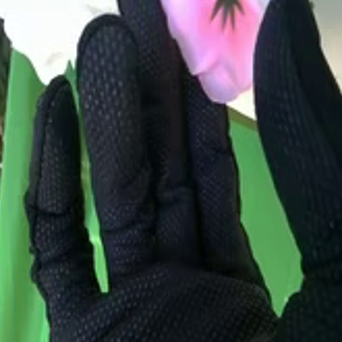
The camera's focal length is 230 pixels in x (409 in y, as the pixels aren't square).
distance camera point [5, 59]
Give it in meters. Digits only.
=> 2.013
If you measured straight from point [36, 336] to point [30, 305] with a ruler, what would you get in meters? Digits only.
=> 0.071
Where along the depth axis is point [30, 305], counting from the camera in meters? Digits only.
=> 0.811
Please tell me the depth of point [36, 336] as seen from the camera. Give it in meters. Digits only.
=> 0.827
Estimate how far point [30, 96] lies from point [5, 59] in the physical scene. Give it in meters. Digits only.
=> 1.698
